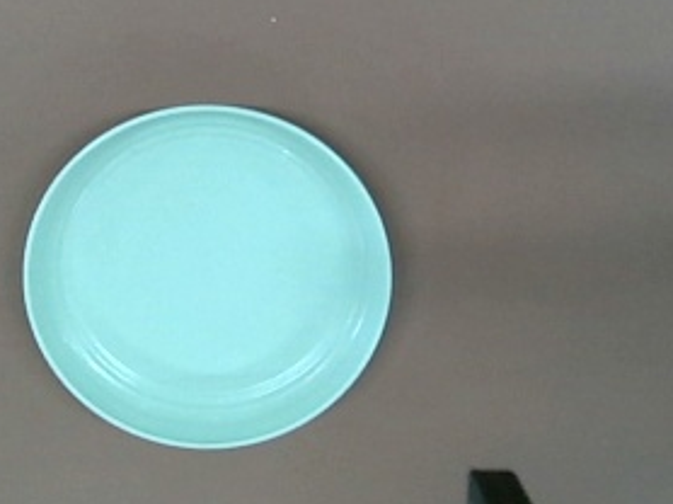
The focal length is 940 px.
### how wide would u say the blue plate is
(in m) Use a full sentence.
The width of the blue plate is 0.197 meters.

